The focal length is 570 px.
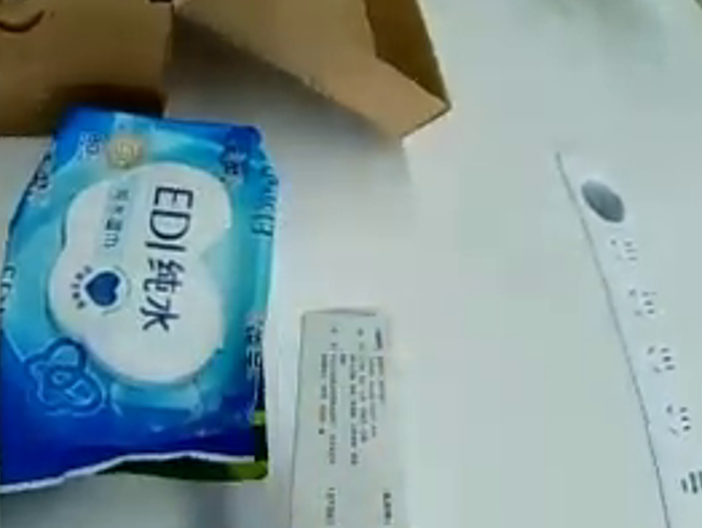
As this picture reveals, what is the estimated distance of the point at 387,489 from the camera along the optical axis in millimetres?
121

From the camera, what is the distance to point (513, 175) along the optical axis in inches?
14.91

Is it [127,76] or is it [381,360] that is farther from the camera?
[127,76]

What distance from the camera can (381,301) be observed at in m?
0.290

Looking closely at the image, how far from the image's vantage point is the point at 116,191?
24.0cm

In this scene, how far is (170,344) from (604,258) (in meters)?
0.292

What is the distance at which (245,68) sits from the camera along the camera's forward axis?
35.6cm

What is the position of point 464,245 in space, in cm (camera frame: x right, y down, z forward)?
(6.7, -1.2, 32.9)

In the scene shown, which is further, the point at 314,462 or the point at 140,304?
the point at 140,304

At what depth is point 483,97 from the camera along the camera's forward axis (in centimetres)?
41.9

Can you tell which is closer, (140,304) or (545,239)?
(140,304)

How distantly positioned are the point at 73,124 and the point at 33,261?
7.3 cm

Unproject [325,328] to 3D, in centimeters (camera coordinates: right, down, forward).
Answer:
(-0.7, 1.8, 15.5)

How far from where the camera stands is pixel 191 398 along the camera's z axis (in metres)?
0.198

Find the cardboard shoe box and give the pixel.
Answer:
(49,1)

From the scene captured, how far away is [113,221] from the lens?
0.754 ft

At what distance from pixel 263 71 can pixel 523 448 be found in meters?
0.281

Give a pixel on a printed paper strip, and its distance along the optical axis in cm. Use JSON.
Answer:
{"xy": [349, 510], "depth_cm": 11.7}

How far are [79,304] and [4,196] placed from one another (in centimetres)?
10.6
